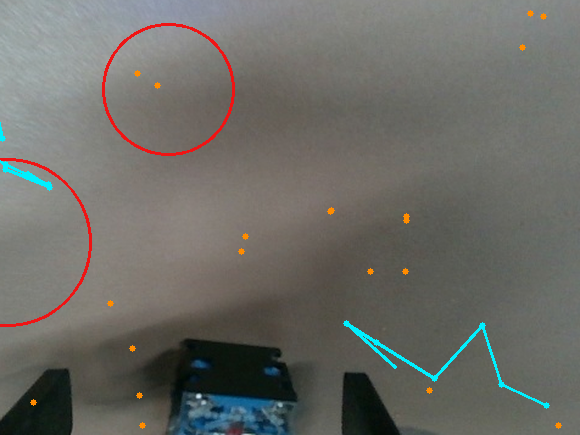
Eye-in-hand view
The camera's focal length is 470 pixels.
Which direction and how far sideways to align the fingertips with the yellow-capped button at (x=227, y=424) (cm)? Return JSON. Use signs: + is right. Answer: {"right_cm": 0.6}
